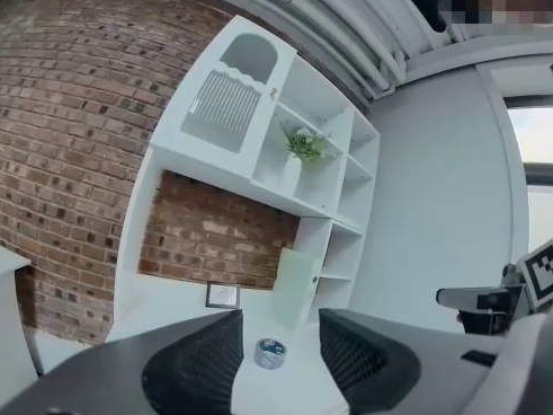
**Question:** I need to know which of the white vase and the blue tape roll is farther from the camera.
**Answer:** white vase

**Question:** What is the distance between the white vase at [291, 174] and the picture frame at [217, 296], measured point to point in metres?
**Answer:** 0.61

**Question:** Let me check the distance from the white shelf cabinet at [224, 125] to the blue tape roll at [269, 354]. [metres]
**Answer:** 0.67

